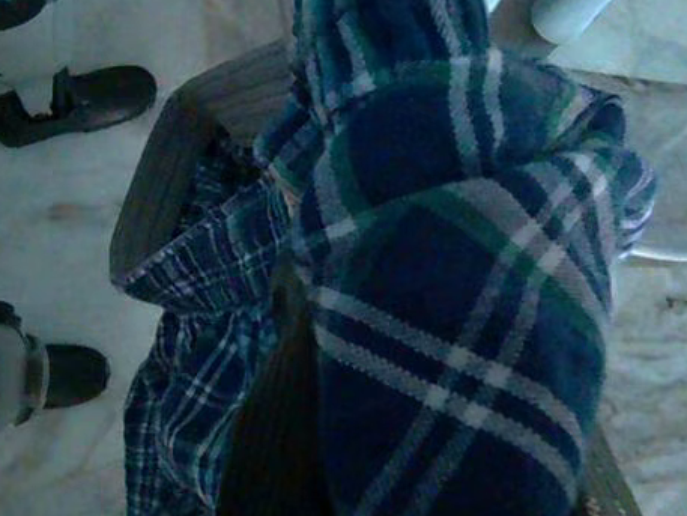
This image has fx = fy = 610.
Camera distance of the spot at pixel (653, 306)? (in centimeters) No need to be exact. 88 cm.
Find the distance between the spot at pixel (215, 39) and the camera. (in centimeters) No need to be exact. 75 cm.
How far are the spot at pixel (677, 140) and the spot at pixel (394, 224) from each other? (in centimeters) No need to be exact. 101 cm.
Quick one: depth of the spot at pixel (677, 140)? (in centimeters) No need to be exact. 92 cm.
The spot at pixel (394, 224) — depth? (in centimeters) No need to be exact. 6 cm.
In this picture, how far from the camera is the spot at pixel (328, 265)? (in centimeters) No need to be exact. 7 cm.
